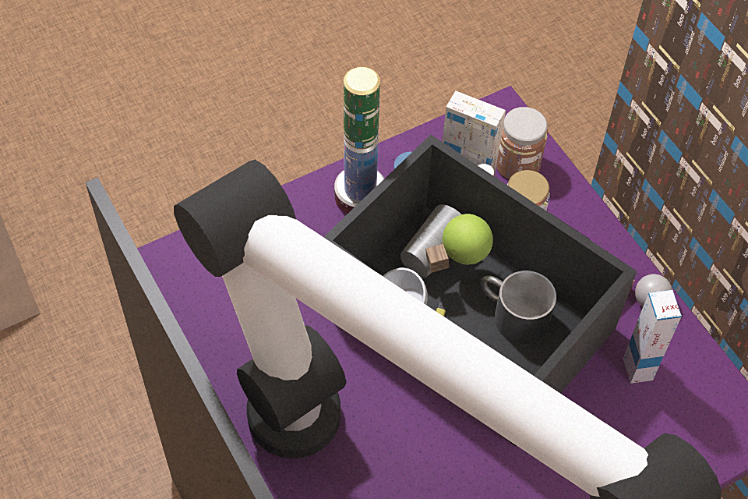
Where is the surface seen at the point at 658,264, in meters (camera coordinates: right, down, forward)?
(0.587, 0.031, 2.596)

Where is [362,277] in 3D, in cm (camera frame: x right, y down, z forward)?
(-1.4, 3.4, 151.8)

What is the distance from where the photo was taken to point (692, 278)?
2498 mm

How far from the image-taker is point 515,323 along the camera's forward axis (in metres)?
1.888

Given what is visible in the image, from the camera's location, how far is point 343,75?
11.206ft

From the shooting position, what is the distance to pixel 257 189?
153.2cm

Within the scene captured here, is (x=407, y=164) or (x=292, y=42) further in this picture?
(x=292, y=42)

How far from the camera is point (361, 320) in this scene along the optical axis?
4.952 feet

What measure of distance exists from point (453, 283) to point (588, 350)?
0.247 m

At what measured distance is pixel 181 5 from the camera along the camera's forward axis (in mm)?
3544

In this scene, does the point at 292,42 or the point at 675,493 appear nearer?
the point at 675,493

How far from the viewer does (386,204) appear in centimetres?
191.9

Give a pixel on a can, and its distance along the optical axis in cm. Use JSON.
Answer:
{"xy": [360, 170], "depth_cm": 196.0}

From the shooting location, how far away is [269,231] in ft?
5.003

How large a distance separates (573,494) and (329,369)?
400 millimetres

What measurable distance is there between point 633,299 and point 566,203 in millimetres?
204

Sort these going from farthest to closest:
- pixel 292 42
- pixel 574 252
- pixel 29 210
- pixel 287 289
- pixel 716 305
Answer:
1. pixel 292 42
2. pixel 29 210
3. pixel 716 305
4. pixel 574 252
5. pixel 287 289

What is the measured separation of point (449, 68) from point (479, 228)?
1610mm
